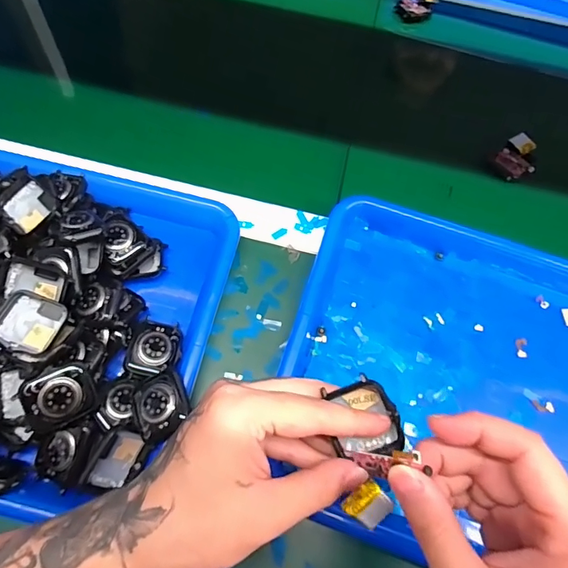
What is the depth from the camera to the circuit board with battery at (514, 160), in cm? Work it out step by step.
Edges: (533, 141), (502, 177)
Real size parallel to the image plane ≈ 5.2 cm
Apparent size = √((533 − 502)² + (177 − 141)²) = 48 px
Focal length ≈ 430 px
Depth = focal length × real size ÷ apparent size = 430 × 5.2 ÷ 48 = 46.6 cm
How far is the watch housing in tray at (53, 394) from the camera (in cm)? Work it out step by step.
Edges: (24, 413), (93, 379)
Real size parallel to the image plane ≈ 5.0 cm
Apparent size = √((93 − 24)² + (413 − 379)²) = 77 px
Depth = focal length × real size ÷ apparent size = 430 × 5.0 ÷ 77 = 27.9 cm
